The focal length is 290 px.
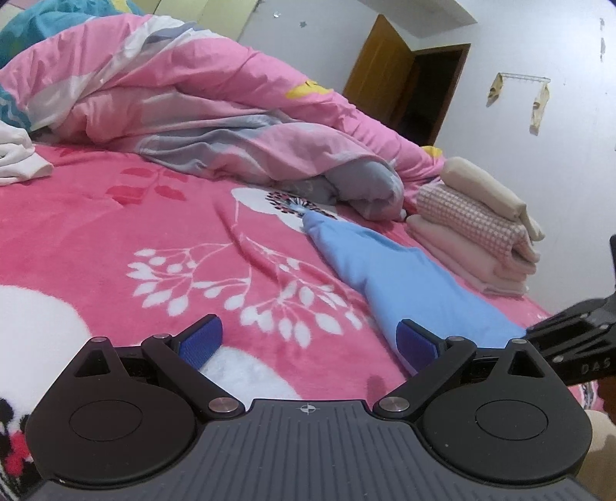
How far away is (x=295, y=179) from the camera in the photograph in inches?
20.90

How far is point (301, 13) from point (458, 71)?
1454 mm

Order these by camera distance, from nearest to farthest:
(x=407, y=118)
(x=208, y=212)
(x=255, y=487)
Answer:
(x=255, y=487) → (x=208, y=212) → (x=407, y=118)

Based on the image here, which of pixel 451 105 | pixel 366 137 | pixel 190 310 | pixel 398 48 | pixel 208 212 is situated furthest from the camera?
pixel 398 48

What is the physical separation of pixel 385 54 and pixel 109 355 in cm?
279.0

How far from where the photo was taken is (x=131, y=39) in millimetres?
290

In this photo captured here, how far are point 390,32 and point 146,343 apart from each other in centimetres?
283.2

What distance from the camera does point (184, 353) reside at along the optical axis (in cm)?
9.8

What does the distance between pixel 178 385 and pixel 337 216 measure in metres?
0.504

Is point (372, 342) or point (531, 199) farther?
point (531, 199)

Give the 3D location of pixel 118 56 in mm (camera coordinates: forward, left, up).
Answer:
(288, 289, 299)

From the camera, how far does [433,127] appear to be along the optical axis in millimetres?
2109

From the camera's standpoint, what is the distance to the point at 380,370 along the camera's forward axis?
0.528ft

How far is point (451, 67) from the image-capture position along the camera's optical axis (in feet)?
6.354

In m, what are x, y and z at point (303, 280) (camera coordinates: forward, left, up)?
(0.241, 0.004, -0.023)

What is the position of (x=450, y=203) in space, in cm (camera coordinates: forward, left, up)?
(56.6, -30.6, 10.7)

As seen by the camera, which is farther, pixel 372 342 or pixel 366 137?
pixel 366 137

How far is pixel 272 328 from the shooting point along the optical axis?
16.7 cm

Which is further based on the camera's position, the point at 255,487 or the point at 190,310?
the point at 190,310

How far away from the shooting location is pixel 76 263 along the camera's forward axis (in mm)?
134

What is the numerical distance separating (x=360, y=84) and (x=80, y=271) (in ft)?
8.175

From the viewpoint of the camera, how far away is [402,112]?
2556 millimetres

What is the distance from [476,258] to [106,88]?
0.723 meters
